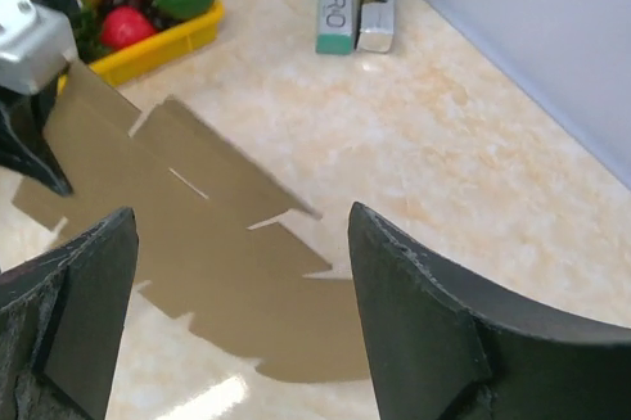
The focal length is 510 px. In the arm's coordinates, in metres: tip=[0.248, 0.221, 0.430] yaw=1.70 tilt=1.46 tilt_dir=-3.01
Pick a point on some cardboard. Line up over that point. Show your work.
Cardboard: at (246, 288)
Where the gripper would land: (244, 402)
Gap right in the picture ≈ 0.001 m
Gap up in the picture ≈ 0.057 m
Picture right, in the arm's axes = (cos(yaw), sin(yaw)) = (cos(1.70), sin(1.70)) = (-0.129, 0.992)
Picture up, in the arm's axes = (-sin(yaw), cos(yaw)) = (-0.992, -0.129)
Move = gap right × picture right + gap up × picture up = 0.001 × (-0.129, 0.992) + 0.057 × (-0.992, -0.129) = (-0.057, -0.006) m
Goal = tip + move = (0.248, 0.221) + (-0.057, -0.006) = (0.191, 0.215) m
Length of the move = √((-0.057)² + (-0.006)²) = 0.057 m
Lined up before moving (within 0.02 m)? 0.057 ≥ 0.02, so no
